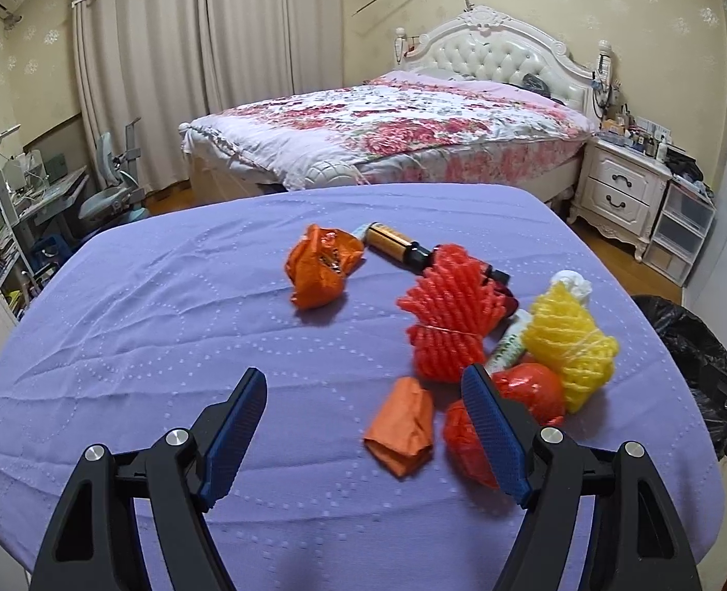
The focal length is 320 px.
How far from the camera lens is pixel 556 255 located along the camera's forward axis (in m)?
0.292

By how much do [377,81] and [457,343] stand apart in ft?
8.305

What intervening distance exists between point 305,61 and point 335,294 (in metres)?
3.061

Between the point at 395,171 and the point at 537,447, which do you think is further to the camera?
the point at 395,171

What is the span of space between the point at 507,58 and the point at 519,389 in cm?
241.4

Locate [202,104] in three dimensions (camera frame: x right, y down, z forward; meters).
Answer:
(-1.327, -1.559, 2.021)

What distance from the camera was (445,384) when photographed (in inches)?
7.65

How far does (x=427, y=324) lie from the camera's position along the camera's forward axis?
0.582ft

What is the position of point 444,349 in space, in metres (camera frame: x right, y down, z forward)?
(0.045, 0.030, 0.170)

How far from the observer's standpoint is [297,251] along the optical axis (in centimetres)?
24.5

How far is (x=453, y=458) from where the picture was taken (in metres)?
0.156

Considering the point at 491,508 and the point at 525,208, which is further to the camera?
the point at 525,208

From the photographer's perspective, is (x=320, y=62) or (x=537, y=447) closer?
(x=537, y=447)

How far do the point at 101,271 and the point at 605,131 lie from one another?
221.8 centimetres

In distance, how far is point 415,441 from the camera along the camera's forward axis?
0.153 m

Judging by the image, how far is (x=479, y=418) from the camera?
9.5cm

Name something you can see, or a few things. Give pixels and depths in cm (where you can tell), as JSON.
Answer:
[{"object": "purple-covered table", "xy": [152, 316], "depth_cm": 25.4}, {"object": "white nightstand", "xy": [618, 191], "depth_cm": 123.3}, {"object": "folded orange paper", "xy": [401, 433], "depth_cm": 15.7}, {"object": "yellow foam net", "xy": [569, 344]}, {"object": "floral bed", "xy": [385, 124], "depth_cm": 72.5}, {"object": "dark bottle", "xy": [401, 244], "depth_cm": 28.4}]

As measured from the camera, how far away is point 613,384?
173 mm
